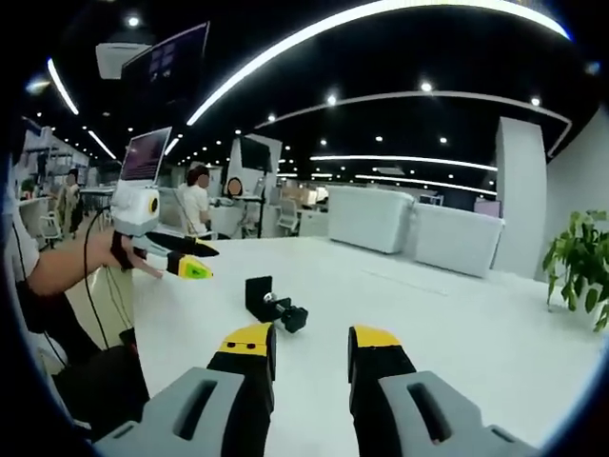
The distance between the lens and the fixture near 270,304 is 27 cm.
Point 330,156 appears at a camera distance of 510 cm.
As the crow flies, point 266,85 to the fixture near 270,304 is 371 cm.
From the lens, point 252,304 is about 29 cm away.
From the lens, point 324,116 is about 393 cm away.
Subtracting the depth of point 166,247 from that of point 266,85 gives 252 cm.
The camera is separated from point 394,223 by 80 cm.
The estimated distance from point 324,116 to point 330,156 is 131 cm.
